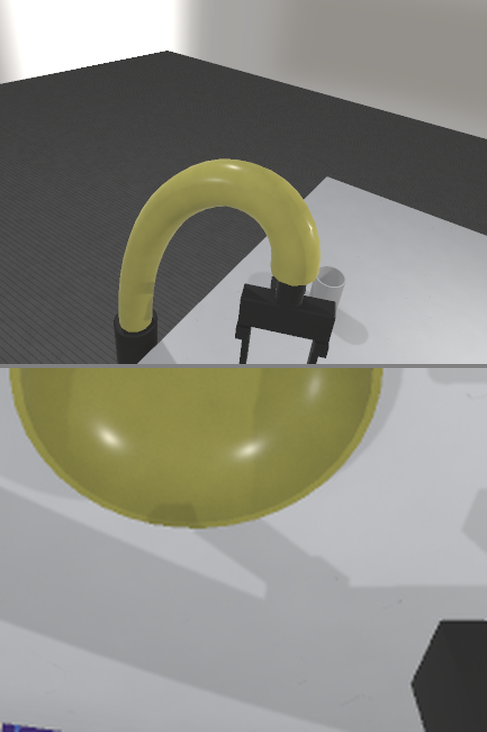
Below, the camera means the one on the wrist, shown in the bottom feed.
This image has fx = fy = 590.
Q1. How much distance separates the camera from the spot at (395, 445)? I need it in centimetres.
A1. About 23.3 centimetres from the camera.

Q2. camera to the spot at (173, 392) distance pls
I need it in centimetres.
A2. Maybe 20.3 centimetres.

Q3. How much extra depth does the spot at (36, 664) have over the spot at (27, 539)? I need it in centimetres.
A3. My estimate is 7.1 centimetres.

